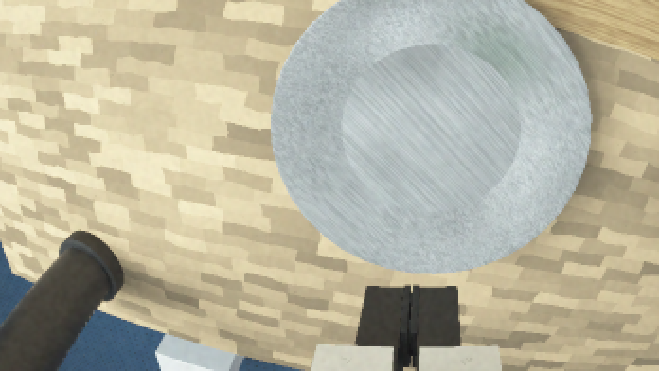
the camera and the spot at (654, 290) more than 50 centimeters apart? No.
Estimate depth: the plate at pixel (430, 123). 31.1 centimeters, roughly.
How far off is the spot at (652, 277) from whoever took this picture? It's roughly 33.6 centimeters from the lens.
